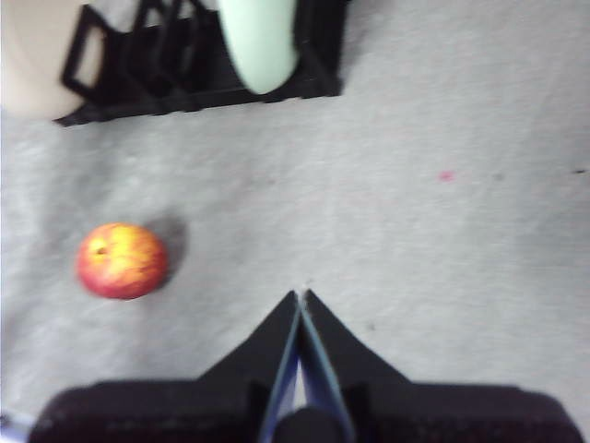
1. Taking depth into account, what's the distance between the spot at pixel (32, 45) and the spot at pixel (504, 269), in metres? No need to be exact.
Around 0.49 metres, point to point.
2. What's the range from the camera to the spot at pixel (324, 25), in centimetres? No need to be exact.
Roughly 36 centimetres from the viewpoint.
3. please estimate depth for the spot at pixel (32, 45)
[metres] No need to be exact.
The camera is 0.42 metres from the spot at pixel (32, 45).
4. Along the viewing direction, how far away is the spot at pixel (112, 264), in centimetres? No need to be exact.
Estimated at 37 centimetres.
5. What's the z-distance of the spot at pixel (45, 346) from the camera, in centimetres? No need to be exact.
I'd estimate 47 centimetres.
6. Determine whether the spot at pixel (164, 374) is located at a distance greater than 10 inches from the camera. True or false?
true
